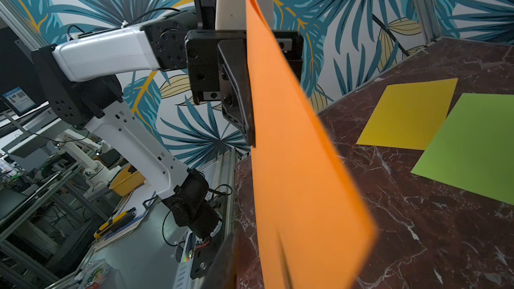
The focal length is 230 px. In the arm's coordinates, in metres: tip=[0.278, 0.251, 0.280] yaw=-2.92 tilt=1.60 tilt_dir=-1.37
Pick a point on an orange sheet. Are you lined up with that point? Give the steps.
Orange sheet: pixel (307, 227)
Spot straight below the gripper: below the picture
Error right in the picture ≈ 0.026 m
Error up in the picture ≈ -0.024 m, after correcting for the viewing angle (in raw pixels, the point is above the landing spot)
Picture right, in the arm's axes = (cos(yaw), sin(yaw)) = (cos(-2.92), sin(-2.92)) = (-0.976, -0.220)
Picture up, in the arm's axes = (-sin(yaw), cos(yaw)) = (0.220, -0.976)
Move = error right · picture right + error up · picture up = 0.026 · (-0.976, -0.220) + (-0.024) · (0.220, -0.976) = (-0.031, 0.018) m
New position = tip + move = (0.278, 0.251) + (-0.031, 0.018) = (0.247, 0.269) m
Distance to move = √((-0.031)² + 0.018²) = 0.036 m
Lined up (within 0.02 m)? 0.036 ≥ 0.02, so no
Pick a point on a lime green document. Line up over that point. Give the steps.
Lime green document: pixel (499, 149)
Spot straight below the gripper: below the picture
Error right in the picture ≈ 0.263 m
Error up in the picture ≈ 0.230 m
Picture right, in the arm's axes = (cos(yaw), sin(yaw)) = (cos(-2.92), sin(-2.92)) = (-0.976, -0.220)
Picture up, in the arm's axes = (-sin(yaw), cos(yaw)) = (0.220, -0.976)
Move = error right · picture right + error up · picture up = 0.263 · (-0.976, -0.220) + 0.230 · (0.220, -0.976) = (-0.206, -0.282) m
New position = tip + move = (0.278, 0.251) + (-0.206, -0.282) = (0.072, -0.031) m
Distance to move = √((-0.206)² + (-0.282)²) = 0.349 m
Lined up to begin with (within 0.02 m)? 0.349 ≥ 0.02, so no
